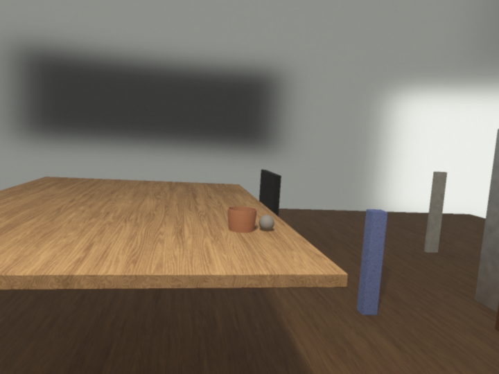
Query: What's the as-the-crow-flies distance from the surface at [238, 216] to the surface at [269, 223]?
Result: 9.7 centimetres
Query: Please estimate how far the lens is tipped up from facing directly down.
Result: 83°
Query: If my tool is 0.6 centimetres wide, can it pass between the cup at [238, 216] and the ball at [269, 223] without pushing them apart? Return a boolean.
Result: True
